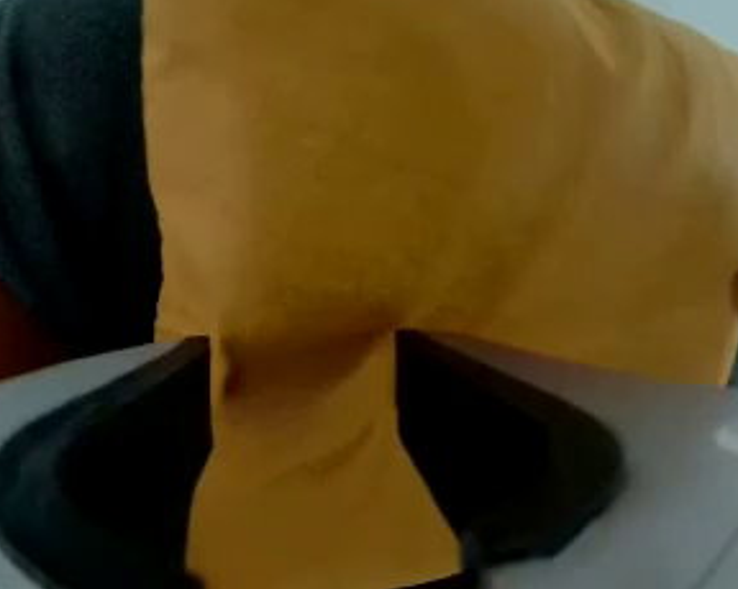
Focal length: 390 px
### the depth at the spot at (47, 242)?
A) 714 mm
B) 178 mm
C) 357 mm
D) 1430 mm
B) 178 mm

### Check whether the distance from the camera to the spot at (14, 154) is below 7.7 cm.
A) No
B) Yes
A) No

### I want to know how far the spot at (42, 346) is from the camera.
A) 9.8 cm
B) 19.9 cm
B) 19.9 cm

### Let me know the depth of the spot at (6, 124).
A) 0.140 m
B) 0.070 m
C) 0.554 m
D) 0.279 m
A) 0.140 m

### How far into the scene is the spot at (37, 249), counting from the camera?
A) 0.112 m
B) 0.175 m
B) 0.175 m

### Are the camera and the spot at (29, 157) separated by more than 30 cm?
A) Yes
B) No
B) No

